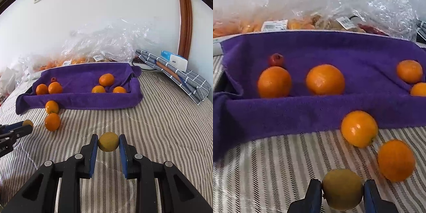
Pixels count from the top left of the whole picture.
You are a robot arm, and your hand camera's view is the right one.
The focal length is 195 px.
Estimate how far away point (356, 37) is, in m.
0.325
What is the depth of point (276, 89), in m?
0.184
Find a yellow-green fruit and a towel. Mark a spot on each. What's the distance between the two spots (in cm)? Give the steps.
Yellow-green fruit: at (342, 193), depth ≈ 11.2 cm
Towel: at (325, 112), depth ≈ 17.5 cm
Difference across the image ≈ 5.7 cm
Depth difference = 17.5 − 11.2 = 6.3 cm
Straight-line distance = √(difference across the image² + depth difference²) = √(5.7² + 6.3²) = 8.5 cm
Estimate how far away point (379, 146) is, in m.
0.188
